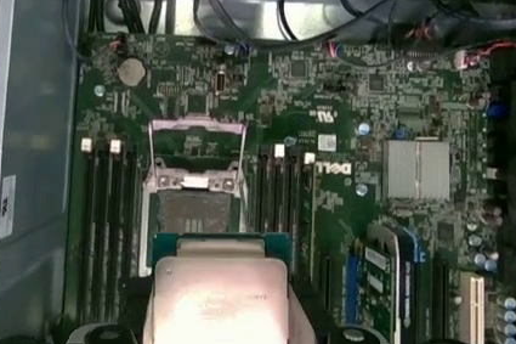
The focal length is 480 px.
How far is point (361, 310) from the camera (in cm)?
32.2
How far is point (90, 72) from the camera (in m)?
0.359
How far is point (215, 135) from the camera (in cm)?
35.3
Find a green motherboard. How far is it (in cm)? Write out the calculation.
Pixel: (350, 150)
Edges: (71, 173), (485, 206)
Size in pixels = √((485 − 71)² + (206 − 173)²) = 415 px
True size ≈ 30.1 cm
Distance = focal length × true size / size in pixels = 480 × 30.1 / 415 = 34.8 cm
